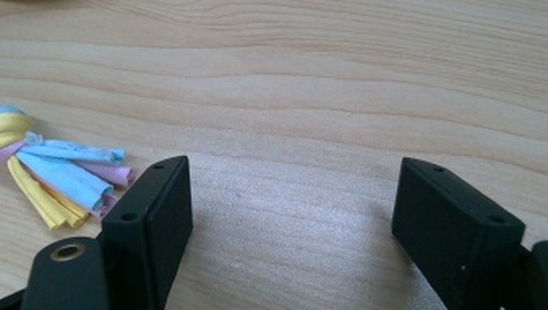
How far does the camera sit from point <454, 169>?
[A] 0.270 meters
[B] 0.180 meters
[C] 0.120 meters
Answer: C
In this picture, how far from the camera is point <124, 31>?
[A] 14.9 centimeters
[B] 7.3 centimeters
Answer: A
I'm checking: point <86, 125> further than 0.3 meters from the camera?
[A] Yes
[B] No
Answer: B
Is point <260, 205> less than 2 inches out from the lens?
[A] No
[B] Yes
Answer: A
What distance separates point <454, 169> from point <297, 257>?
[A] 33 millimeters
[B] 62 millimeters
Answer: B
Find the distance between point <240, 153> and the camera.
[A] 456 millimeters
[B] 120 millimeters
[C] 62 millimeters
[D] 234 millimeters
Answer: B
